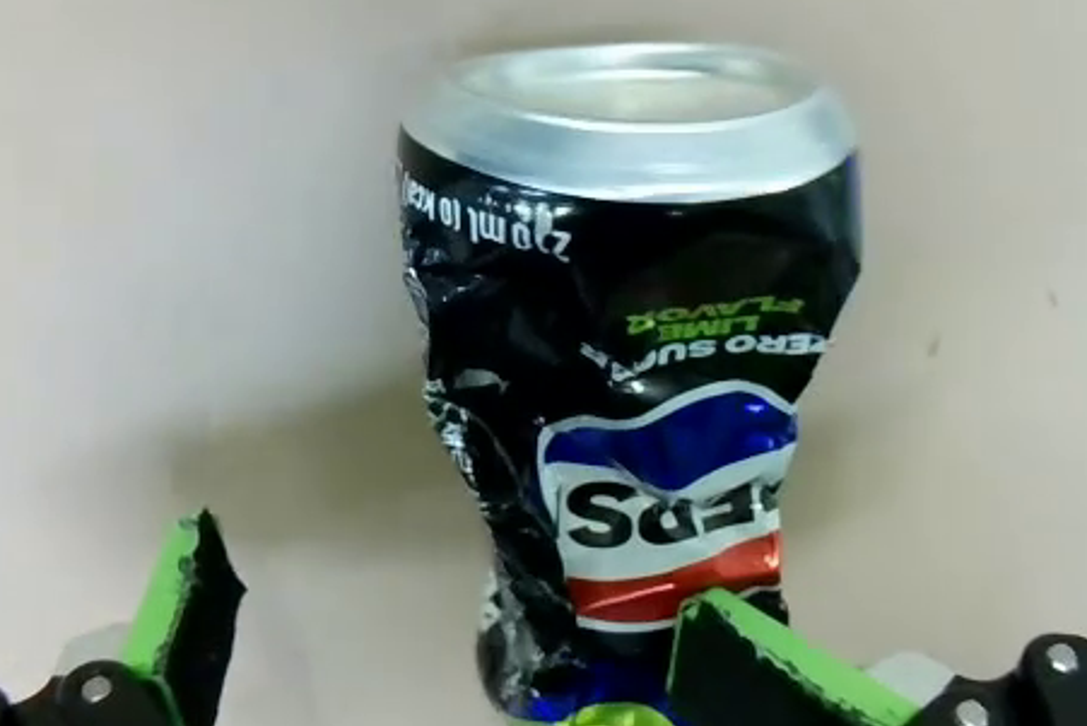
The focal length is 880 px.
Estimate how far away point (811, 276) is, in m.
0.10
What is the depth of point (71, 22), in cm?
13.5
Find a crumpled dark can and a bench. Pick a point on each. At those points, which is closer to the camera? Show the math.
Crumpled dark can: pixel (637, 399), depth ≈ 10.6 cm
Bench: pixel (34, 208), depth ≈ 14.2 cm
Compare the depths: 10.6 < 14.2
Answer: crumpled dark can
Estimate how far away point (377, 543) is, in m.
0.16
